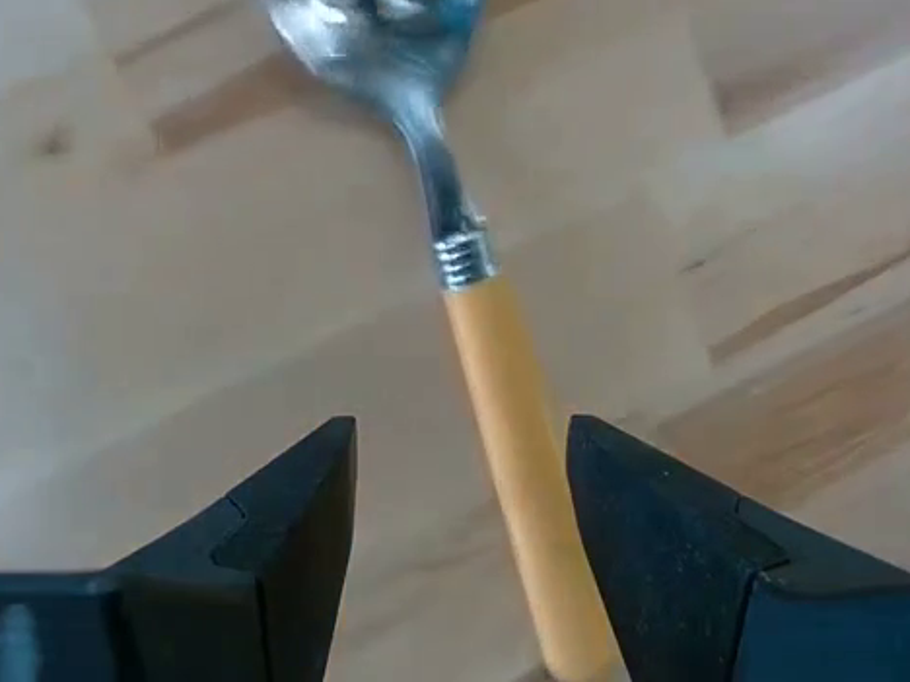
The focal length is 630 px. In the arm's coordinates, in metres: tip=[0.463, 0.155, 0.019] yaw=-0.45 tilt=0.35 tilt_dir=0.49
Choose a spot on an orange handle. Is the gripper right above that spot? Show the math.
Orange handle: at (504, 420)
Spot straight below the gripper: (434, 418)
Gap right in the image ≈ 0.014 m
Gap up in the image ≈ 0.000 m
Image right, in the arm's axes = (cos(yaw), sin(yaw)) = (cos(-0.45), sin(-0.45)) = (0.900, -0.435)
Image up, in the arm's axes = (-sin(yaw), cos(yaw)) = (0.435, 0.900)
Move = gap right * image right + gap up * image up = 0.014 * (0.900, -0.435) + 0.000 * (0.435, 0.900) = (0.013, -0.006) m
Goal = tip + move = (0.463, 0.155) + (0.013, -0.006) = (0.476, 0.149) m
Distance to move = sqrt(0.013^2 + (-0.006)^2) = 0.014 m
Lined up (within 0.02 m)? 0.014 < 0.02, so yes
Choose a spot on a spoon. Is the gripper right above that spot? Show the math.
Spoon: at (450, 245)
Spot straight below the gripper: (434, 418)
Gap right in the image ≈ 0.002 m
Gap up in the image ≈ 0.037 m
Image right, in the arm's axes = (cos(yaw), sin(yaw)) = (cos(-0.45), sin(-0.45)) = (0.900, -0.435)
Image up, in the arm's axes = (-sin(yaw), cos(yaw)) = (0.435, 0.900)
Move = gap right * image right + gap up * image up = 0.002 * (0.900, -0.435) + 0.037 * (0.435, 0.900) = (0.018, 0.032) m
Goal = tip + move = (0.463, 0.155) + (0.018, 0.032) = (0.481, 0.187) m
Distance to move = sqrt(0.018^2 + 0.032^2) = 0.037 m
Lined up (within 0.02 m)? 0.037 >= 0.02, so no
